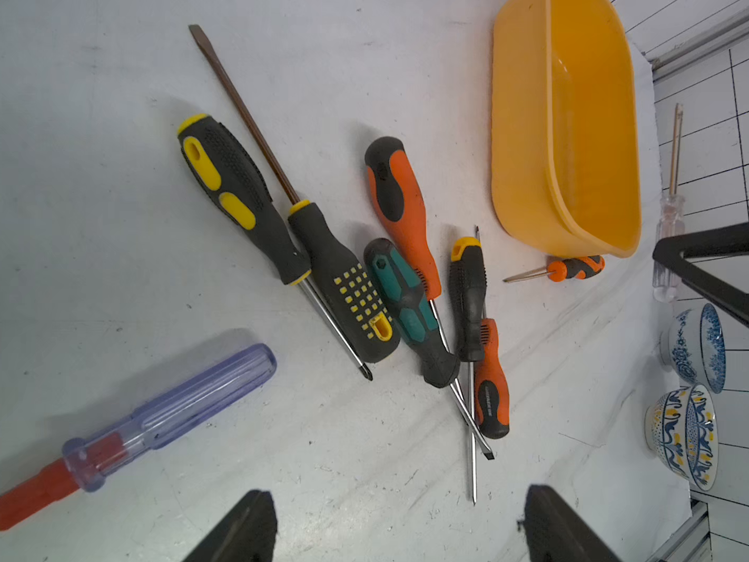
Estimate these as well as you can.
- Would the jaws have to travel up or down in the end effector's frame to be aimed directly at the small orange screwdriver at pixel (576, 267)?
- down
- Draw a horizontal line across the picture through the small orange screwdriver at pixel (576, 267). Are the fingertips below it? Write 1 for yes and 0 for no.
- 1
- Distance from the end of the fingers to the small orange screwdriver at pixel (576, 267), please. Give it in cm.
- approximately 33.6 cm
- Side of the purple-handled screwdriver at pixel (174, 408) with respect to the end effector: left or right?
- left
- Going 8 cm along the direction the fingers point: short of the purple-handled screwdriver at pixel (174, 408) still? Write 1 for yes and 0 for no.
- 0
